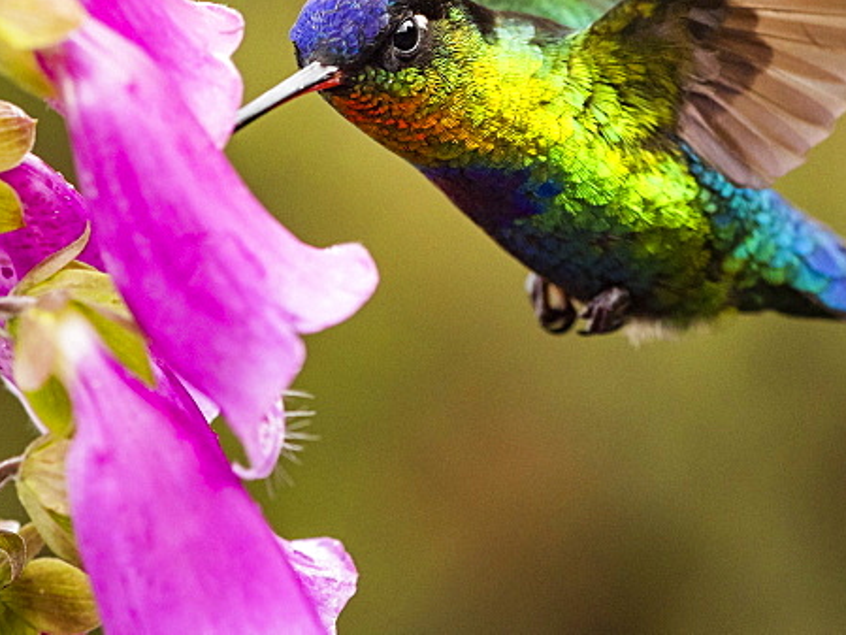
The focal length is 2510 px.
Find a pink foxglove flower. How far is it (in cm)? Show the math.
Pixel: (196, 242)
Edge pixels: (72, 34), (283, 441)
Size in pixels = √((283 - 72)² + (441 - 34)²) = 458 px
Real size ≈ 5.2 cm
Distance = focal length · real size / size in pixels = 2510 · 5.2 / 458 = 28.5 cm
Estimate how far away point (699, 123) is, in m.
0.426
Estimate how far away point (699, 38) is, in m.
0.421
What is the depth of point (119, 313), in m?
0.286
